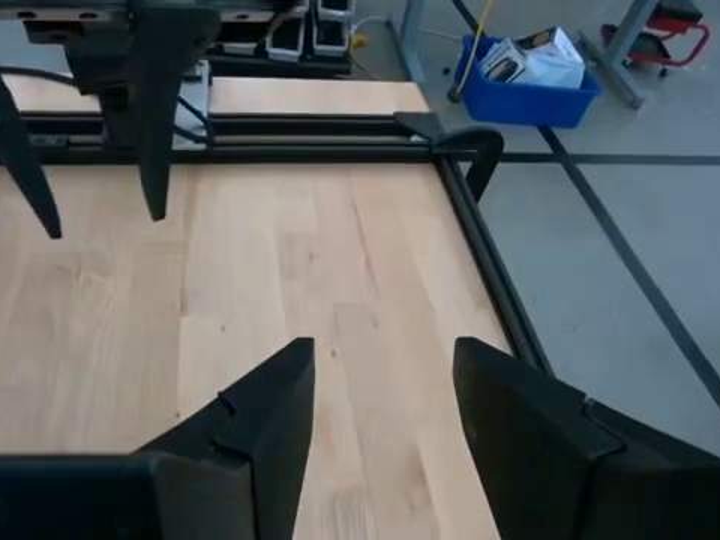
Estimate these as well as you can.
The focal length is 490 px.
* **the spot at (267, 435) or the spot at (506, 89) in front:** The spot at (267, 435).
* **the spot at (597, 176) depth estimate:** 2.12 m.
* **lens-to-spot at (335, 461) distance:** 0.37 m.
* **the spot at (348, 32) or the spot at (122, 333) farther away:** The spot at (348, 32).
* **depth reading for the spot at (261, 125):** 0.59 m.
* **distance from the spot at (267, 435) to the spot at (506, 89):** 2.31 m.
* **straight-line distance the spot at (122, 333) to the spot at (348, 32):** 2.01 m.
